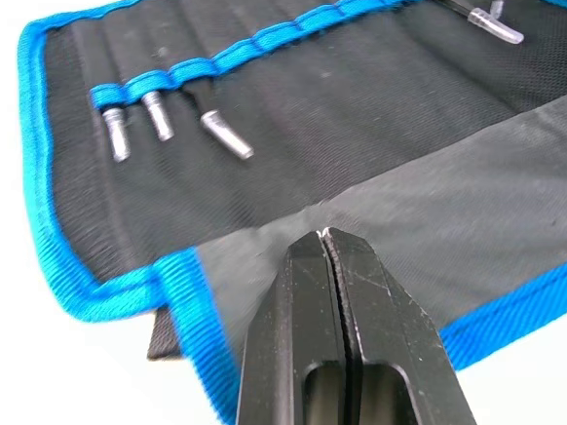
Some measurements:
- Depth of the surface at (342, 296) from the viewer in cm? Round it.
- About 7cm.
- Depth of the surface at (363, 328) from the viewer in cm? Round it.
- About 6cm.
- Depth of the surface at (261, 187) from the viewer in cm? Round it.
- About 12cm.
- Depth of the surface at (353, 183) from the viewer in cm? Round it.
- About 12cm.
